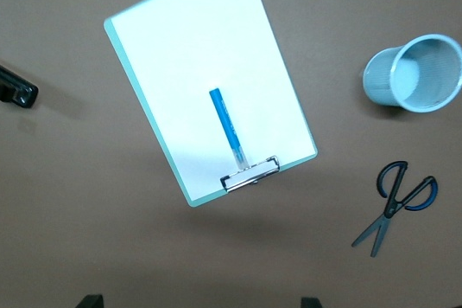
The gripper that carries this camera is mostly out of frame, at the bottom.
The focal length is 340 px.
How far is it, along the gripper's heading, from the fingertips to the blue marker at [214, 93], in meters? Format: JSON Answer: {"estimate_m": 0.35}
